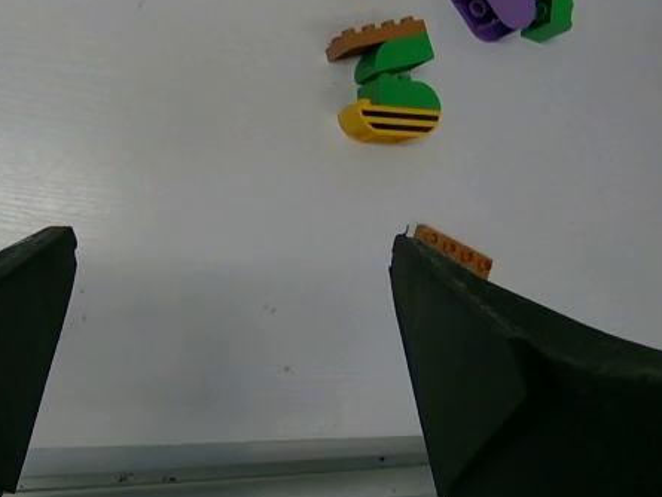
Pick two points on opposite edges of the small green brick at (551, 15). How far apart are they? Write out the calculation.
Real span ≈ 2.8 cm
Edges: (535, 9), (571, 23)
Span in the image = √((571 - 535)² + (23 - 9)²) = 39 px
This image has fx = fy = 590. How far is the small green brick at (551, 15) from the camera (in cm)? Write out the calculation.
Depth = focal length × real span / span in the image = 590 × 2.8 / 39 = 42.4 cm
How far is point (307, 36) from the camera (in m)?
0.406
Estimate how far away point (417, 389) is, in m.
0.125
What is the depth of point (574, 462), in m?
0.065
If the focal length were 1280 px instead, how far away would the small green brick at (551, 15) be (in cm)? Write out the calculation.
Depth = focal length × real span / span in the image = 1280 × 2.8 / 39 = 91.9 cm
